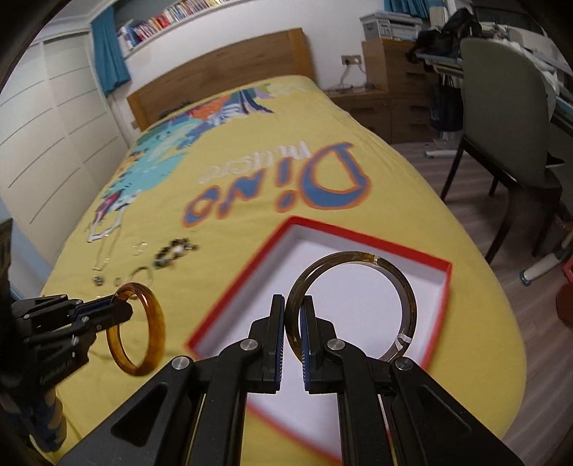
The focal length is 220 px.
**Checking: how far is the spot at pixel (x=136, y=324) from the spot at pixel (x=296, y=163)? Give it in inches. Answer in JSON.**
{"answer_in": 16.3}

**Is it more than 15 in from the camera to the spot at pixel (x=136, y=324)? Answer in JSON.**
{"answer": false}

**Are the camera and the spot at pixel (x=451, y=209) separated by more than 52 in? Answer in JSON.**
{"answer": false}

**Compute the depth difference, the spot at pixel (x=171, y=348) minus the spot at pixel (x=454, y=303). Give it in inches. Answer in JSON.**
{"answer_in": 1.6}

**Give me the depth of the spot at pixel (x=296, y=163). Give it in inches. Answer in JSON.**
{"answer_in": 17.0}

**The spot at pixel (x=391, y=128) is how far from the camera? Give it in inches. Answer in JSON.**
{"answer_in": 52.9}

